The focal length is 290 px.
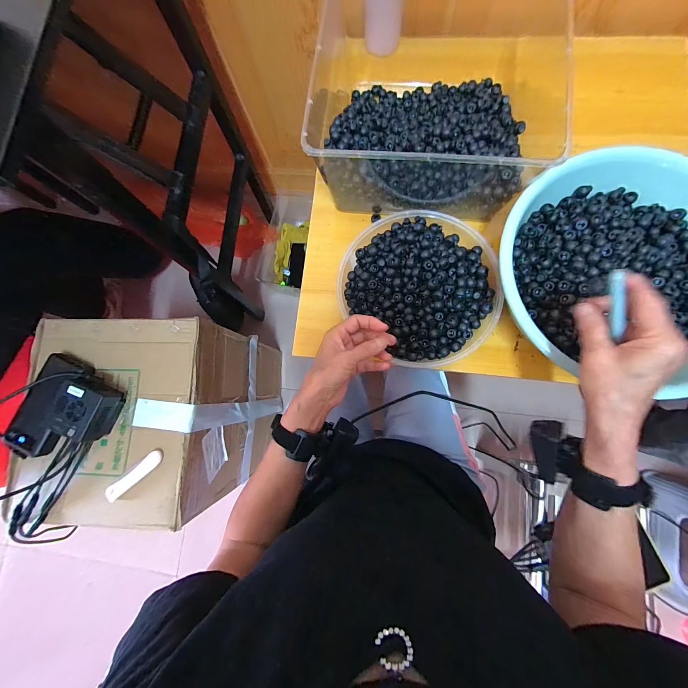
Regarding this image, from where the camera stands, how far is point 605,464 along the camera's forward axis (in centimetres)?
26.4

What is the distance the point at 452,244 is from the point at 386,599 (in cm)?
43.1

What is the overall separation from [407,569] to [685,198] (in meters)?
0.56

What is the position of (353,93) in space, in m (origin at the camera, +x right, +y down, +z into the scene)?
(0.016, -0.437, 0.506)

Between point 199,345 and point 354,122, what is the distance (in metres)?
0.43

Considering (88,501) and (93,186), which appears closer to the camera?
(93,186)

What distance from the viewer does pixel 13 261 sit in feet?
1.98

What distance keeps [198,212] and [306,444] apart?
996 millimetres

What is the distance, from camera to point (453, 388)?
0.86 metres

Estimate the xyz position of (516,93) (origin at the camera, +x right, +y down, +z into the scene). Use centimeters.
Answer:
(28.6, -41.6, 48.1)

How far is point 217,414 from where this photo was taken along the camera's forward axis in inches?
21.51

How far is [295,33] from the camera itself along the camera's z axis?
56.7cm

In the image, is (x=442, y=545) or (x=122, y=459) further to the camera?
(x=122, y=459)

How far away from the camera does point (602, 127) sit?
47.8cm

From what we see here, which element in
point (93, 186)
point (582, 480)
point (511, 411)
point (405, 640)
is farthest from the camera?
point (511, 411)

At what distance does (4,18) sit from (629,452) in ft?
2.98

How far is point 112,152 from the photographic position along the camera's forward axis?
15.94 inches

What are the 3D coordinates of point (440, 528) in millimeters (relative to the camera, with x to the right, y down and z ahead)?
(101, 194, 305)

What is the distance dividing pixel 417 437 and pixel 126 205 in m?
0.56

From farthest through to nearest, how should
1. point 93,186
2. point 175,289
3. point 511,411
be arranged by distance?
point 175,289 → point 511,411 → point 93,186

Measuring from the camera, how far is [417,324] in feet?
1.36

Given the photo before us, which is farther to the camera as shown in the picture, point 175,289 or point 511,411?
point 175,289

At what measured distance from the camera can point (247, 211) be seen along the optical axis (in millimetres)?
971
